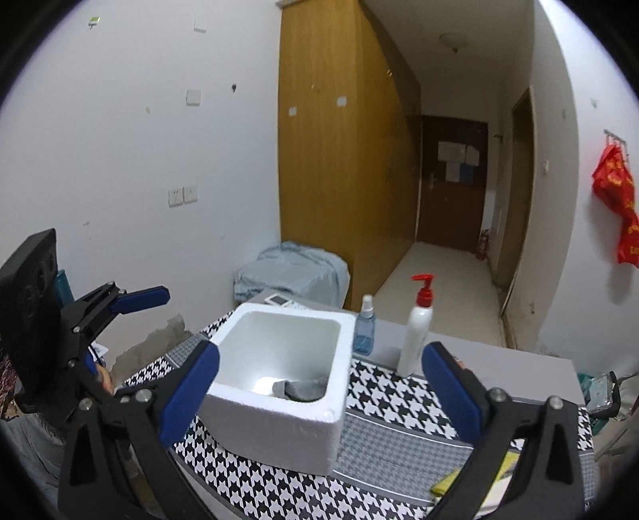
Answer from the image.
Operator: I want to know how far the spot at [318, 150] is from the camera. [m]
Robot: 1.41 meters
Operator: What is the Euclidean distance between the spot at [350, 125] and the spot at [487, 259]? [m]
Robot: 2.89 meters
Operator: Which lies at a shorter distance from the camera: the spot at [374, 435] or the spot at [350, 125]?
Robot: the spot at [374, 435]
